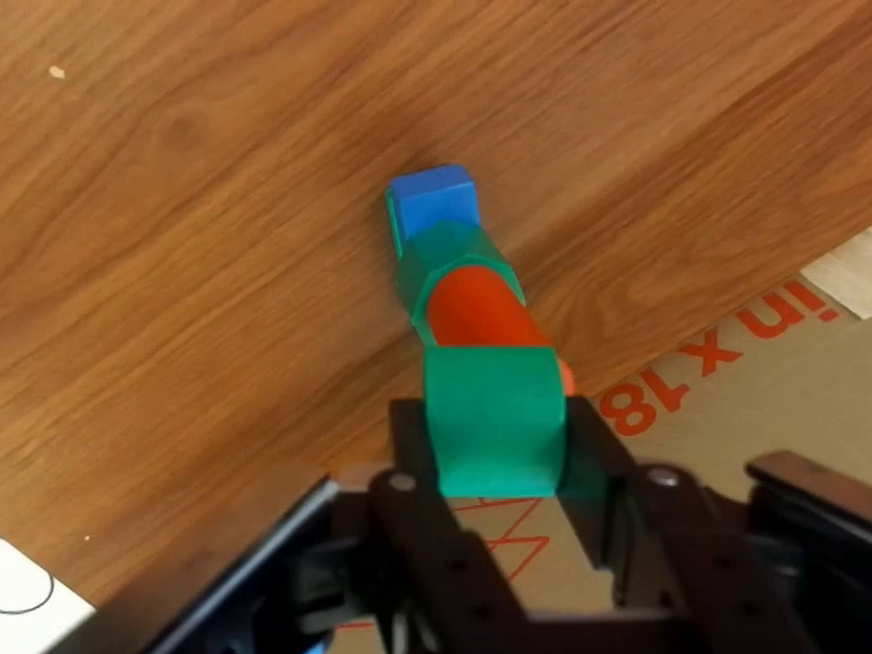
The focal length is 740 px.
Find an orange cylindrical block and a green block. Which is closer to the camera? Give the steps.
Orange cylindrical block: at (478, 317), depth ≈ 21.8 cm
Green block: at (491, 386), depth ≈ 15.6 cm
Depths: 15.6 < 21.8
Closer to the camera: green block
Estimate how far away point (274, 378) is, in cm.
35.5
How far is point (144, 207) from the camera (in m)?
0.31
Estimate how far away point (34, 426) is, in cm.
35.5
